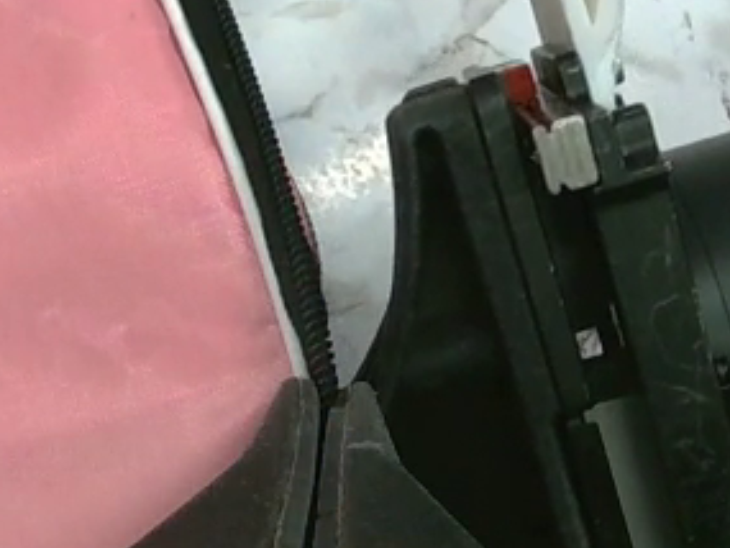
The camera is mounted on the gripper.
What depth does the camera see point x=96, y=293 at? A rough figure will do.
8 in

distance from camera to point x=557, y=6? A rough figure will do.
6 in

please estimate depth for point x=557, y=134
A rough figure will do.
5 in

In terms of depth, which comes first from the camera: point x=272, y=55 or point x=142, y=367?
point x=142, y=367

